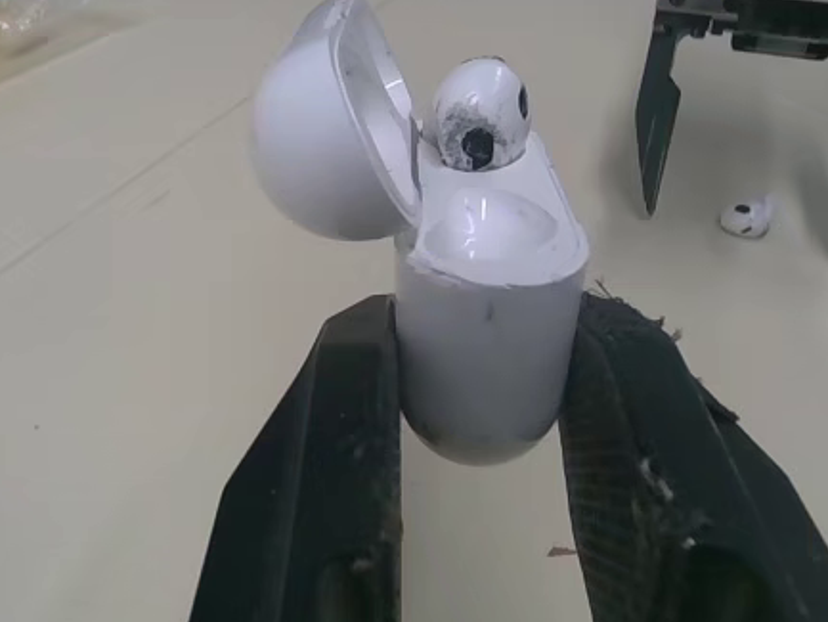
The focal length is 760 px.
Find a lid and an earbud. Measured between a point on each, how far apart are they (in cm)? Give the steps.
Lid: pixel (335, 136), depth ≈ 7.1 cm
Earbud: pixel (480, 96), depth ≈ 8.2 cm
Difference across the image ≈ 1.6 cm
Depth difference = 8.2 − 7.1 = 1.1 cm
Distance = √(difference across the image² + depth difference²) = √(1.6² + 1.1²) = 1.9 cm
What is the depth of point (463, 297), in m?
0.073
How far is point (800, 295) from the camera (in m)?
0.258
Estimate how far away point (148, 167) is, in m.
0.346
